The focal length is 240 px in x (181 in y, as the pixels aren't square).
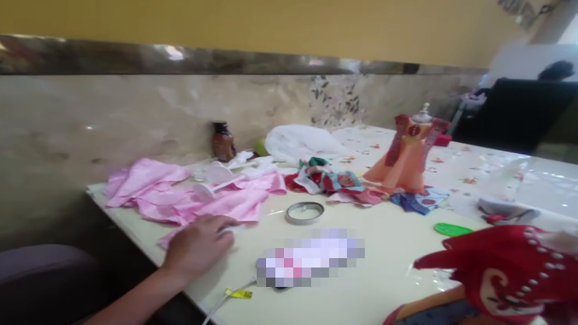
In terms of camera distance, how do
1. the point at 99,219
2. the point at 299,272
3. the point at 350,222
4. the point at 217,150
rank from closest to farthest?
the point at 299,272 → the point at 350,222 → the point at 99,219 → the point at 217,150

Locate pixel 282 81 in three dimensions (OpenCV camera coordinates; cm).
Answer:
(-1.2, -34.1, 90.6)

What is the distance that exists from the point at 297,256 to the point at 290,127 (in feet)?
2.084

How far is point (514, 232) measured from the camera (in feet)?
0.436

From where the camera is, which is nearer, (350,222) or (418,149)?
(350,222)

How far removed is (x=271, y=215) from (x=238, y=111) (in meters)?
0.505

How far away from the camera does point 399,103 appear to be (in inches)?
61.17

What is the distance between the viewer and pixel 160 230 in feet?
1.523

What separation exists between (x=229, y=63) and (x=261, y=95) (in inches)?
5.70

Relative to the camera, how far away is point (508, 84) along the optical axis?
5.821ft

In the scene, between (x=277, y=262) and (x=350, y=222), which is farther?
(x=350, y=222)

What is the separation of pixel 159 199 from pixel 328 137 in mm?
660

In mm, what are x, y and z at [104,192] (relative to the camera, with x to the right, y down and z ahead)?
(-437, 103, 618)

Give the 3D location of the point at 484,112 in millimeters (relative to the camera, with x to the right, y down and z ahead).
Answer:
(1509, -503, 1881)

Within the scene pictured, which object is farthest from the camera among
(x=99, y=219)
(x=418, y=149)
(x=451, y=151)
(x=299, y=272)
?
(x=451, y=151)

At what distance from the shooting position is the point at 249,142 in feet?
3.052

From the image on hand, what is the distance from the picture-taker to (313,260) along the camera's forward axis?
351 millimetres

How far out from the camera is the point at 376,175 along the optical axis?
0.617 metres

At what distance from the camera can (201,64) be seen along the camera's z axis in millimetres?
717

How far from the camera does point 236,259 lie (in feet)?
1.223

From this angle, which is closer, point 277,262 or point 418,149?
point 277,262

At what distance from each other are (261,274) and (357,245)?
16.6cm

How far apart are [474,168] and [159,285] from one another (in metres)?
0.952
